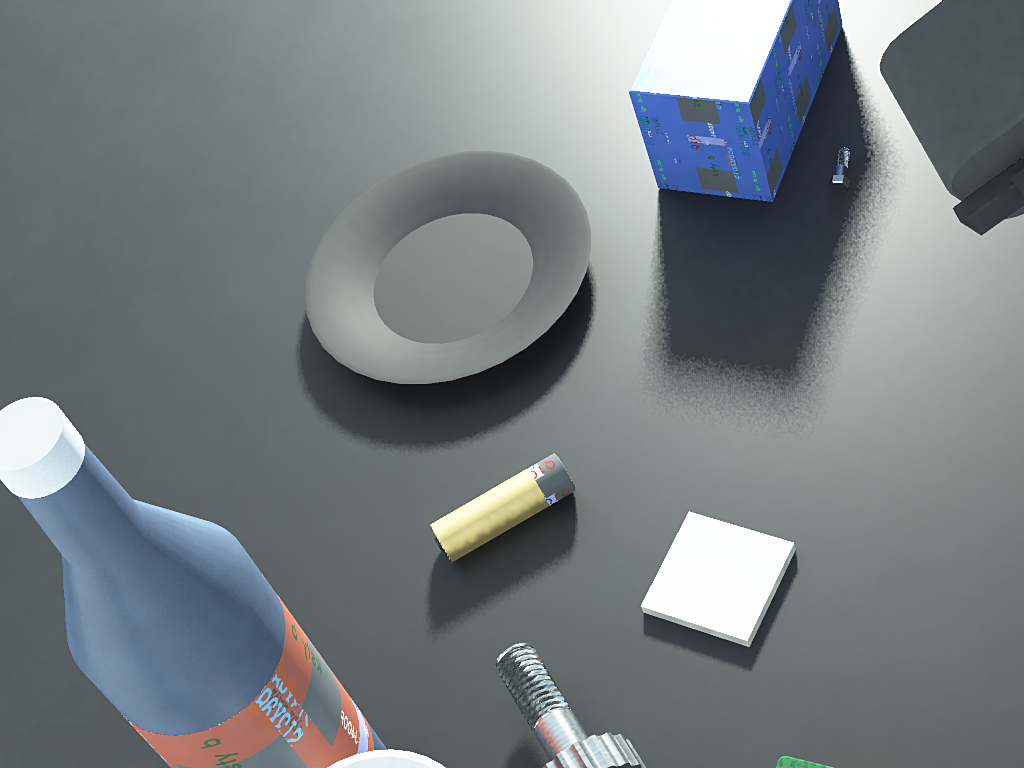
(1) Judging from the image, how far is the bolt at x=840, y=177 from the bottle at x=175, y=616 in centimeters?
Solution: About 46.3 centimeters
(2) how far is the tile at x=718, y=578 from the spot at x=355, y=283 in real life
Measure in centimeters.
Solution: About 28.3 centimeters
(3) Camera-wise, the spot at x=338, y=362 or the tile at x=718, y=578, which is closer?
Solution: The tile at x=718, y=578
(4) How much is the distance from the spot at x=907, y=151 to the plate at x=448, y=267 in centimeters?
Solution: About 25.1 centimeters
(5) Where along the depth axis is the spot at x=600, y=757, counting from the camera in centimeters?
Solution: About 81.2 centimeters
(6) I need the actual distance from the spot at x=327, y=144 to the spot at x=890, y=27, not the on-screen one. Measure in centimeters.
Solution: About 32.9 centimeters
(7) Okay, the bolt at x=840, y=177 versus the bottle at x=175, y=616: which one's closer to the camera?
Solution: The bottle
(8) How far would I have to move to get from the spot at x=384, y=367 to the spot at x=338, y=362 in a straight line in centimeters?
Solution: About 4.0 centimeters
